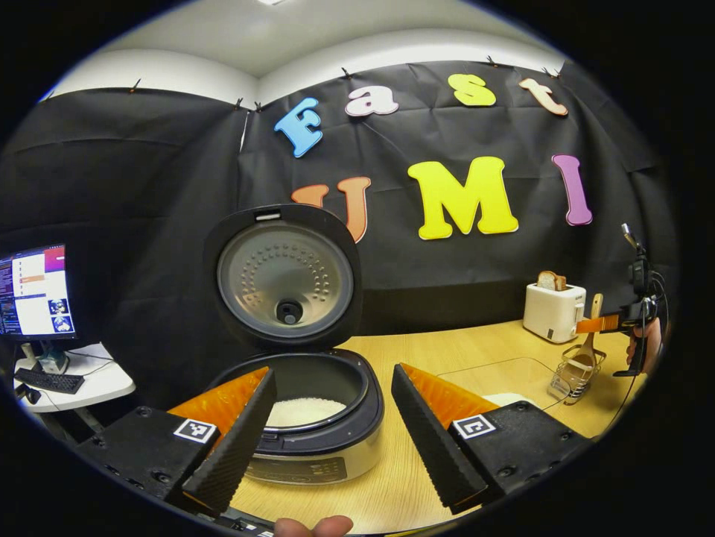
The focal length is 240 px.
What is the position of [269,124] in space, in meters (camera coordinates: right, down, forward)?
(-0.422, -0.836, 0.932)

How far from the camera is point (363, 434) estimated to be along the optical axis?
16.5cm

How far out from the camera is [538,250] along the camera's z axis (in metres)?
0.603

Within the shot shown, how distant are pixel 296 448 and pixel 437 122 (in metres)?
0.982

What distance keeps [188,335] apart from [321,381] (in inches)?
28.22

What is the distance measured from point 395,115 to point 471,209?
0.496 metres

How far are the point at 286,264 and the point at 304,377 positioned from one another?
0.197m

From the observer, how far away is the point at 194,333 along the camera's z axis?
729 millimetres

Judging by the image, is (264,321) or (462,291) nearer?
(264,321)

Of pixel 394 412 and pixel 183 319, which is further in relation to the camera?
pixel 183 319

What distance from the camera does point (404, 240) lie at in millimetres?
749

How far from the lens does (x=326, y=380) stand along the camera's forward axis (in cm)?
31.2

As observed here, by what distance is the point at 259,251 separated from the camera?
0.958 ft

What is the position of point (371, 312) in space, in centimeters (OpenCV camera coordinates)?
(4.8, 16.7, 78.6)

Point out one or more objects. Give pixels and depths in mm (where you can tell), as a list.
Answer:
- worktop (456,350): 567 mm
- rice cooker (307,425): 174 mm
- chopstick holder (576,377)

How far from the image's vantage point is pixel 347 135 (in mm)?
806

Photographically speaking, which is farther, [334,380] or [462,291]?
[462,291]

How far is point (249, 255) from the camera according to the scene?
292 mm
